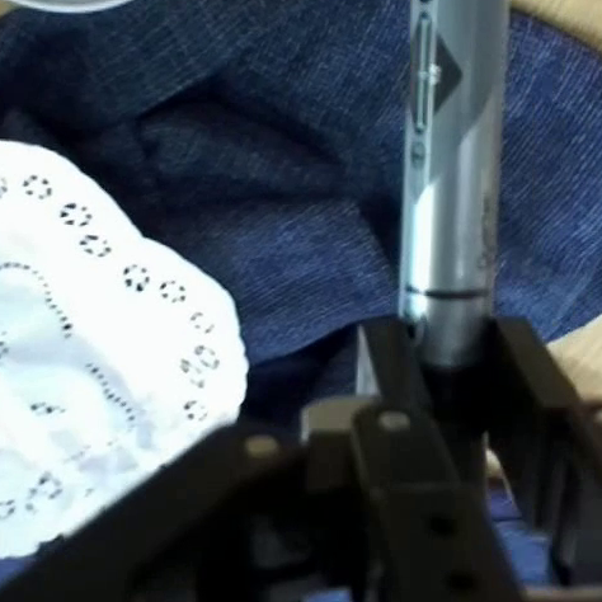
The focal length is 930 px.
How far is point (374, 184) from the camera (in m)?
0.426
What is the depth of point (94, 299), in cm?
37.7
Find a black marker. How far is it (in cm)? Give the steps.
Location: (451, 112)
Edges: (410, 92), (503, 96)
Size in pixels = √((503 − 410)² + (96 − 92)²) = 93 px
Real size ≈ 1.5 cm
Depth = focal length × real size ÷ size in pixels = 930 × 1.5 ÷ 93 = 15.0 cm
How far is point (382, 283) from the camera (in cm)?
41.9
